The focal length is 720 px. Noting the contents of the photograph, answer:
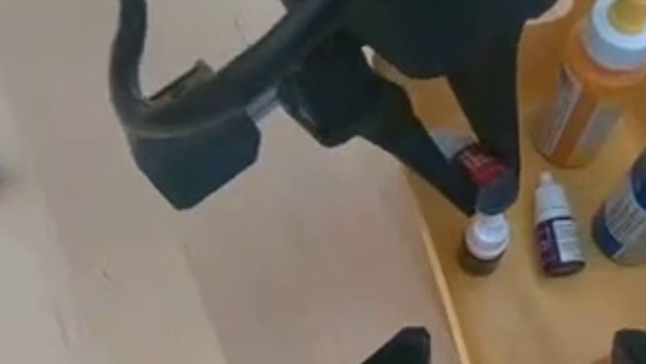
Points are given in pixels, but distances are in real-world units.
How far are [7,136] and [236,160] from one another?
19.8cm

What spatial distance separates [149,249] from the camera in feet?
1.119

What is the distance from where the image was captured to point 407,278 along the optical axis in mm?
325

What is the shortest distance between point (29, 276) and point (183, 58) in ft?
0.411

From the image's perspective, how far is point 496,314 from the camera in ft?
1.024

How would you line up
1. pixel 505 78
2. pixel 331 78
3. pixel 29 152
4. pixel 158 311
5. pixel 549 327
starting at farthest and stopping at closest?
1. pixel 29 152
2. pixel 158 311
3. pixel 549 327
4. pixel 505 78
5. pixel 331 78

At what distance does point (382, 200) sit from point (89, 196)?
13.5cm

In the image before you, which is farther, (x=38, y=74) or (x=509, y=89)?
(x=38, y=74)

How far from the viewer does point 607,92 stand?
275 mm

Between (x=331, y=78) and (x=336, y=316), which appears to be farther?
(x=336, y=316)

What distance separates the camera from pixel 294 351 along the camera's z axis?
12.46 inches

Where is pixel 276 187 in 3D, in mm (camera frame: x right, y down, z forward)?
(-20, 3, 348)

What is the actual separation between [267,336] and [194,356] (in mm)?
32

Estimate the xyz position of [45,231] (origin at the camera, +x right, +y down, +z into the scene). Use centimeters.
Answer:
(-12.3, 2.4, 34.9)

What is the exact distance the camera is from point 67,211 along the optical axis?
1.154 ft

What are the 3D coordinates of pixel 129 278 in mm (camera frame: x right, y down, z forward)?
(-84, 44, 336)

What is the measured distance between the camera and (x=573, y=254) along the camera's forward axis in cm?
30.2

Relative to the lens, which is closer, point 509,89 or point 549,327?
point 509,89

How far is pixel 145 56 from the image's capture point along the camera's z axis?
0.381 metres

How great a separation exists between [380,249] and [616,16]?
0.473ft

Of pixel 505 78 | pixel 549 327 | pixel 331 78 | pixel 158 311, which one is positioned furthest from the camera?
pixel 158 311

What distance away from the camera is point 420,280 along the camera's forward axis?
0.324m

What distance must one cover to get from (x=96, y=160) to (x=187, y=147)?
16.8 centimetres
